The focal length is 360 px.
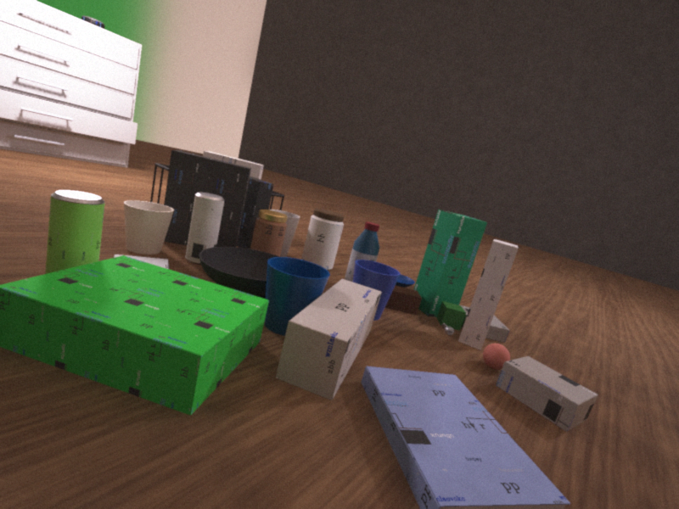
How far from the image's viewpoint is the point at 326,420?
36.1 cm

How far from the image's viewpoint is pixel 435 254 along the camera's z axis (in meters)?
0.744

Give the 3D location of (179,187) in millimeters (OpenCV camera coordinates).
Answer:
(-338, -141, 769)

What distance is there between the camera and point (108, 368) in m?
0.329

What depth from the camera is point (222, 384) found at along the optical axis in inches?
14.75

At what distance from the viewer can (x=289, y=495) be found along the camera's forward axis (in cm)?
27.1

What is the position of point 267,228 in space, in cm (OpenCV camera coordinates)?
(-14.8, -5.4, 75.3)

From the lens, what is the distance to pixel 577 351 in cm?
76.1

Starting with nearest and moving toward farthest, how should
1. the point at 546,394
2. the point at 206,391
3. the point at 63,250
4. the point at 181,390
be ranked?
the point at 181,390 < the point at 206,391 < the point at 63,250 < the point at 546,394

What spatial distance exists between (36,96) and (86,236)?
1.496 metres

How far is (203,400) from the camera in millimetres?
341

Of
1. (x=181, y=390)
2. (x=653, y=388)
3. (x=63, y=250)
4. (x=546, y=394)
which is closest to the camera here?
(x=181, y=390)

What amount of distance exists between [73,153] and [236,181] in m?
1.283

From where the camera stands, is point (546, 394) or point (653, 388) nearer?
point (546, 394)

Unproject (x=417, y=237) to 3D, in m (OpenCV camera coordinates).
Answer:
(0.414, -0.088, 1.940)

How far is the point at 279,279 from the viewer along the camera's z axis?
0.484 m

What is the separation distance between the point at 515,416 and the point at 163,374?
40.9 centimetres

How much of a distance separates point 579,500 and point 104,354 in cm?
45.6

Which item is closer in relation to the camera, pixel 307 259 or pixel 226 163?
pixel 226 163

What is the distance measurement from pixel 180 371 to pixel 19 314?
0.539 ft

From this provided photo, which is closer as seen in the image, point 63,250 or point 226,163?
point 63,250

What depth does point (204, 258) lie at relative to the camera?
2.097 ft

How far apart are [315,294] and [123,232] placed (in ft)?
1.716
